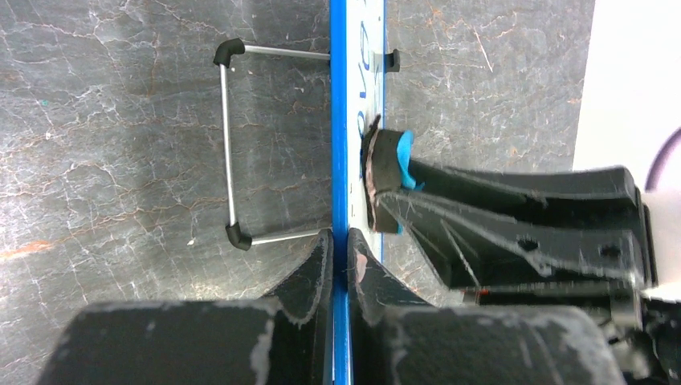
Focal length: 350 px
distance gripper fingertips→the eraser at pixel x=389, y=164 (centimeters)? 5.2
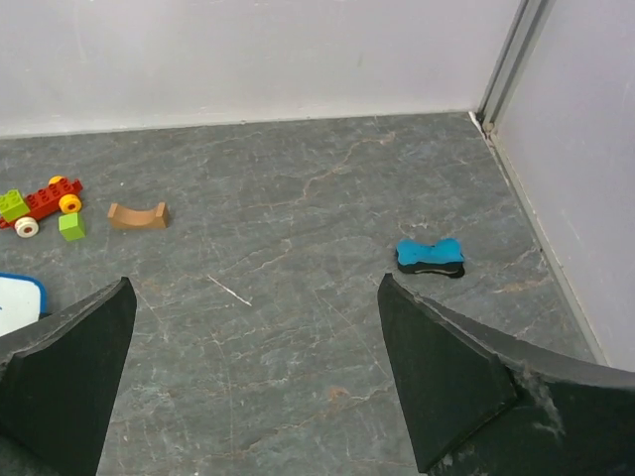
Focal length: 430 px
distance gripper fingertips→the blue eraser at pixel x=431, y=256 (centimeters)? 39.3
